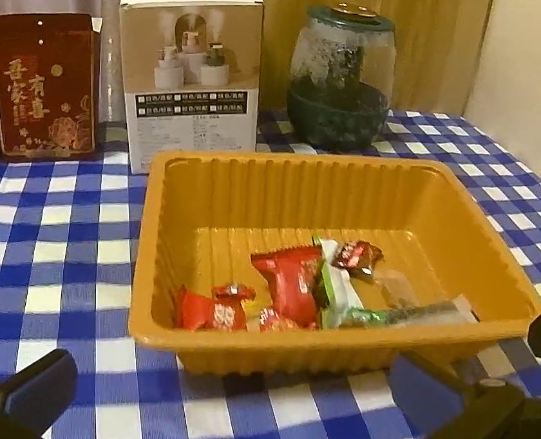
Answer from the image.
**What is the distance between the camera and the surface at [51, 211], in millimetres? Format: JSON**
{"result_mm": 423}

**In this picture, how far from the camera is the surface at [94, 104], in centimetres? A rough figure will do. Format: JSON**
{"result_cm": 48}

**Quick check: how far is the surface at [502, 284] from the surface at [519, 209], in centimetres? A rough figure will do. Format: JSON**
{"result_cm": 25}

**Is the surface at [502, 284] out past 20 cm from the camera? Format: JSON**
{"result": true}

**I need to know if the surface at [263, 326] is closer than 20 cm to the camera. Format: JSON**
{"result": false}

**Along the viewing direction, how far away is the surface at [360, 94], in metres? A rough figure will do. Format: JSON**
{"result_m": 0.53}

